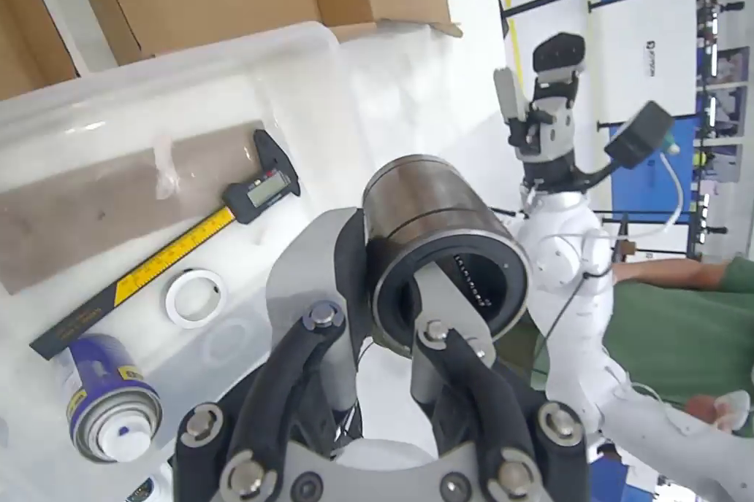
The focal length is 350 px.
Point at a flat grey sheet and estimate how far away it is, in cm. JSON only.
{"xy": [83, 214], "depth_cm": 22.9}
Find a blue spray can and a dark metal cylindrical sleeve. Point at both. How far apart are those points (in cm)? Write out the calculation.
Blue spray can: pixel (108, 403), depth ≈ 17.4 cm
Dark metal cylindrical sleeve: pixel (439, 250), depth ≈ 11.3 cm
Offset across the image ≈ 18.2 cm
Depth offset = 17.4 - 11.3 = 6.1 cm
Distance = sqrt(offset across the image^2 + depth offset^2) = sqrt(18.2^2 + 6.1^2) = 19.2 cm
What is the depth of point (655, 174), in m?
3.937
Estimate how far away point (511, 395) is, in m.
0.077
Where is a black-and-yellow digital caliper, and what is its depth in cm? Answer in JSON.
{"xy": [169, 253], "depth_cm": 26.8}
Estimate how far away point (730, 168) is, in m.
4.233
